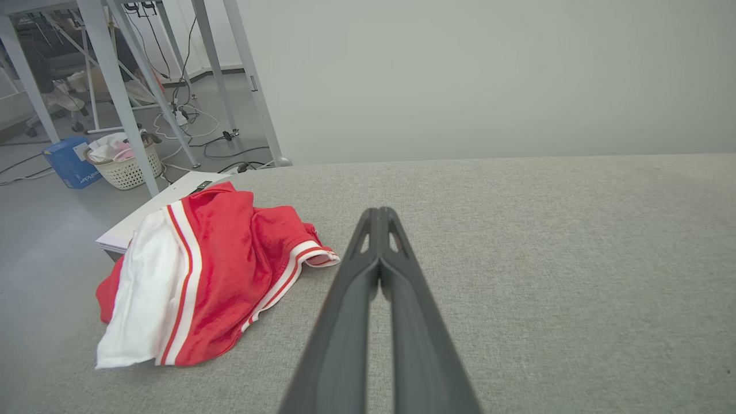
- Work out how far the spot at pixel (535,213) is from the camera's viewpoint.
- 32.1 centimetres
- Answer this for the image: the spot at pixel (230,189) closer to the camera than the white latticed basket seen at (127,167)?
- yes
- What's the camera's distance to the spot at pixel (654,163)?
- 40.7 centimetres
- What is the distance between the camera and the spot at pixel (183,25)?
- 239.8 centimetres
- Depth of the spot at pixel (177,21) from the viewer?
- 234.3 centimetres
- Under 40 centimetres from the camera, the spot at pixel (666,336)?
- yes
